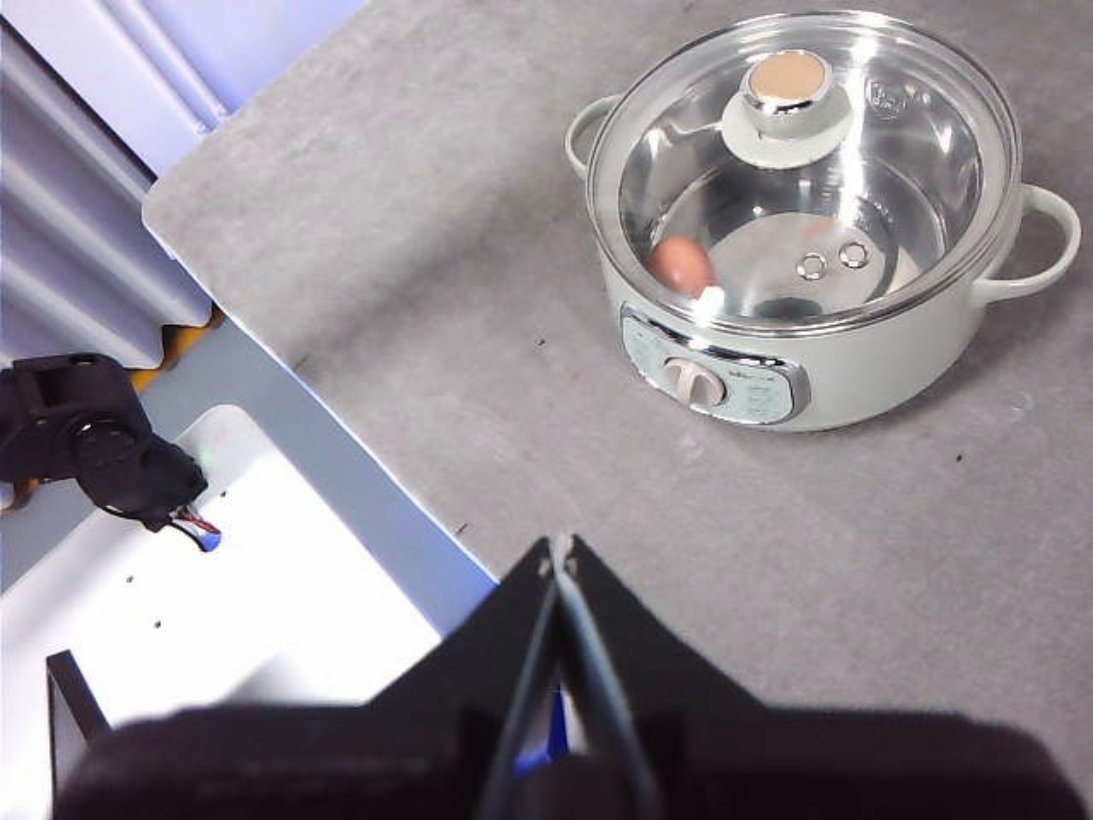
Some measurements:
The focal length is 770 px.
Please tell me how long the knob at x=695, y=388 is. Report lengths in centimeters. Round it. around 4 centimeters
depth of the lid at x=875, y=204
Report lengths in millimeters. around 525 millimeters
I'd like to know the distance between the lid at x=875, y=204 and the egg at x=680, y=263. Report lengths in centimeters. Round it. around 14 centimeters
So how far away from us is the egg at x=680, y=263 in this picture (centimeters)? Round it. around 52 centimeters
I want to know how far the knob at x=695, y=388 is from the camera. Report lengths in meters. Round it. around 0.46 meters
